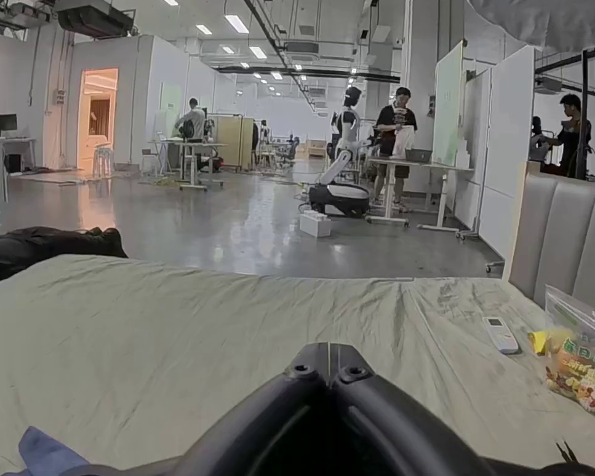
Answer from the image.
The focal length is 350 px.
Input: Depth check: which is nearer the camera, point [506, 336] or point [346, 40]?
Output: point [506, 336]
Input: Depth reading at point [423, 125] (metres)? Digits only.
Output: 5.11
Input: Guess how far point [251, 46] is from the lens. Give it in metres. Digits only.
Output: 7.11
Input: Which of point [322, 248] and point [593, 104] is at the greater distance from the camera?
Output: point [593, 104]
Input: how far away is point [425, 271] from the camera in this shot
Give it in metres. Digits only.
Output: 2.47
